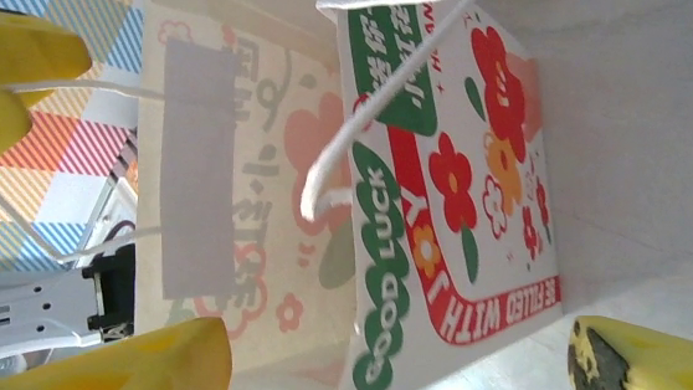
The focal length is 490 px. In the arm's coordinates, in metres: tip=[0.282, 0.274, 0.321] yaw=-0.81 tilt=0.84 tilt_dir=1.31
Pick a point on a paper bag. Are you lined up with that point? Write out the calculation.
Paper bag: pixel (411, 246)
Where the gripper would land if lowered vertically: (612, 286)
Gap right in the image ~ -0.042 m
Gap up in the image ~ 0.023 m
Image right, in the arm's axes = (cos(yaw), sin(yaw)) = (cos(-0.81), sin(-0.81)) = (0.689, -0.724)
Image up, in the arm's axes = (-sin(yaw), cos(yaw)) = (0.724, 0.689)
Move = gap right * image right + gap up * image up = -0.042 * (0.689, -0.724) + 0.023 * (0.724, 0.689) = (-0.012, 0.046) m
Target = tip + move = (0.282, 0.274) + (-0.012, 0.046) = (0.270, 0.320) m
Length of the move = sqrt((-0.012)**2 + 0.046**2) = 0.048 m
Lined up (within 0.02 m)? 0.048 >= 0.02, so no
